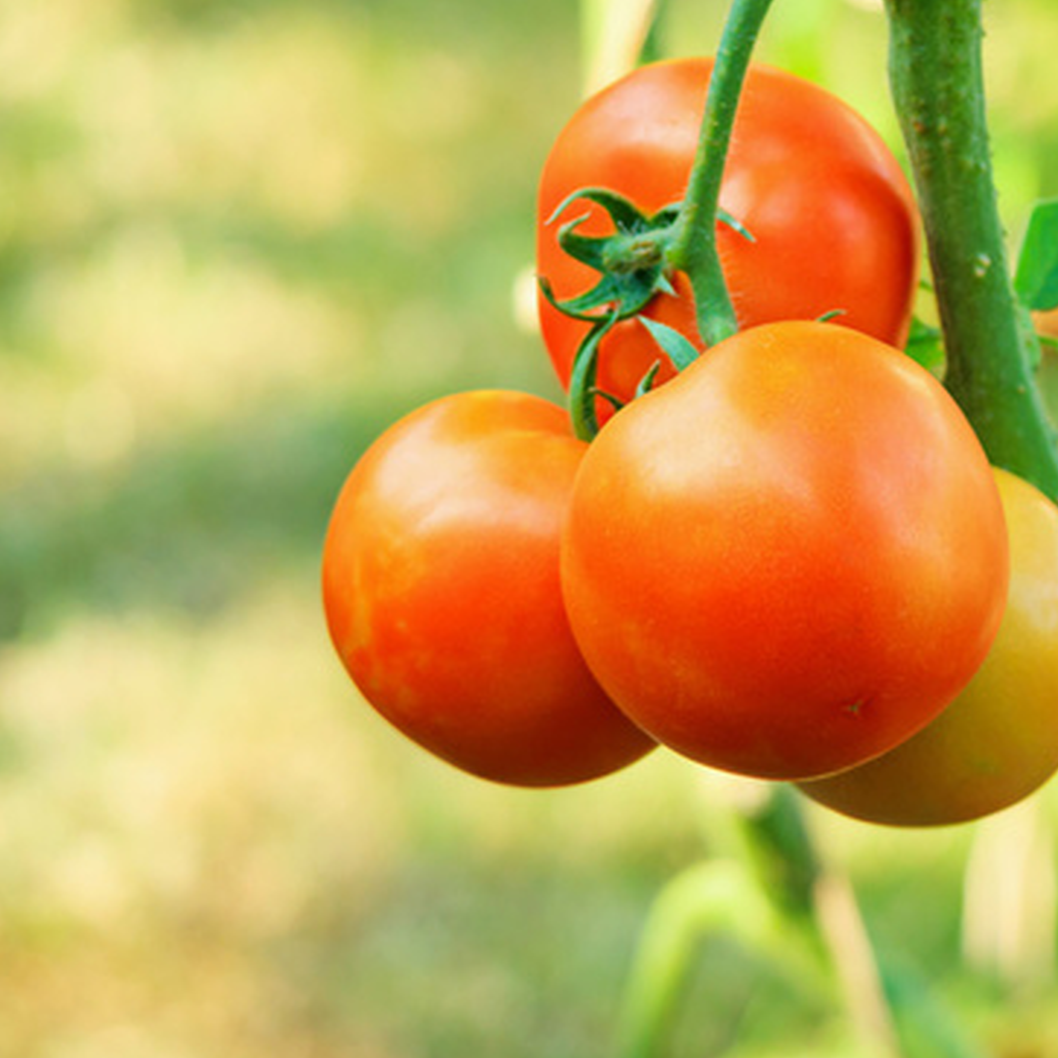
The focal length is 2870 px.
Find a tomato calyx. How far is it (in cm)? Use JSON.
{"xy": [619, 290], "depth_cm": 42.2}
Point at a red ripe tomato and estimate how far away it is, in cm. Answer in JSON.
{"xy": [788, 555], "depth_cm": 40.1}
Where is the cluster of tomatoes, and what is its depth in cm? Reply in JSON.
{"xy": [727, 511], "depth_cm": 40.0}
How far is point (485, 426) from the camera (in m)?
0.45
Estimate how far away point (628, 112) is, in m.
0.45
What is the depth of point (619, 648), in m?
0.41
